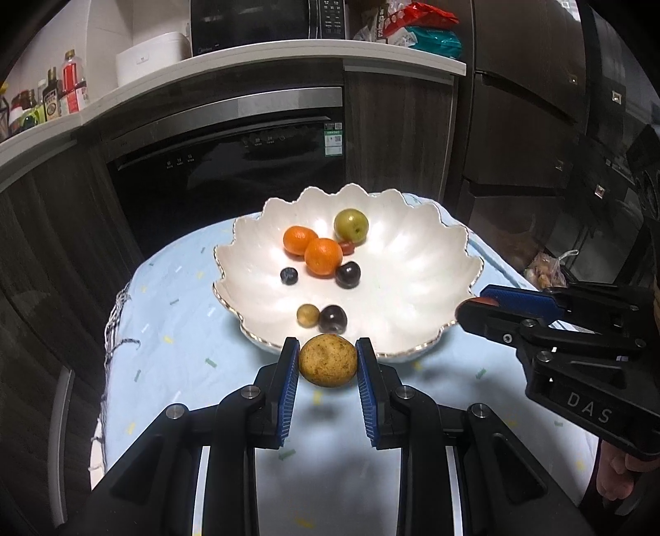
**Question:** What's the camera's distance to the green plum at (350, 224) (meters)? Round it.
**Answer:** 0.33 m from the camera.

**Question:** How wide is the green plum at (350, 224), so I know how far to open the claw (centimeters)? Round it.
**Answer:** 5 cm or so.

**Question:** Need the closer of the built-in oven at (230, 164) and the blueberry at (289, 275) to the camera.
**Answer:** The blueberry, by the look of it.

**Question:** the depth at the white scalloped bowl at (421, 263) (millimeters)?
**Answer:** Around 308 mm.

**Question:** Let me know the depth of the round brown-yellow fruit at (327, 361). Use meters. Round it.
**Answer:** Estimated at 0.10 m.

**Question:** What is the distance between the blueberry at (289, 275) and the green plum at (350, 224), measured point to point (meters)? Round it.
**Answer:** Around 0.11 m, point to point.

